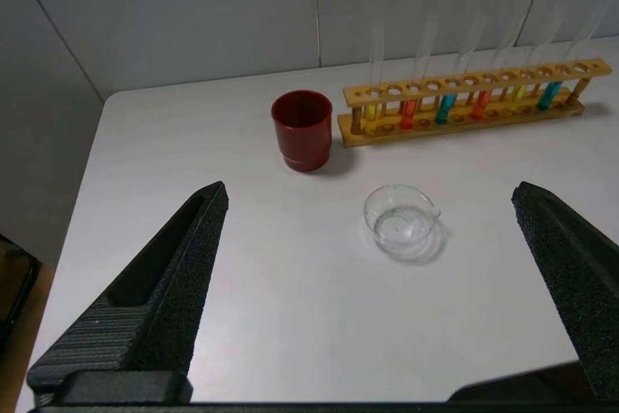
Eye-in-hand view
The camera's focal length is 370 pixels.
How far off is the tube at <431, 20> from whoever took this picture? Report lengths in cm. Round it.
Estimated at 64 centimeters.
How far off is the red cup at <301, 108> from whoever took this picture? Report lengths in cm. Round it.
Estimated at 53 centimeters.
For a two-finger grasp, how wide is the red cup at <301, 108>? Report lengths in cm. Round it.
My estimate is 7 centimeters.
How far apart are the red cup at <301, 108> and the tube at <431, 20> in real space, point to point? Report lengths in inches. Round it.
Looks like 12 inches.
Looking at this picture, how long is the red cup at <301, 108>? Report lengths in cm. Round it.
It comes to about 11 centimeters.
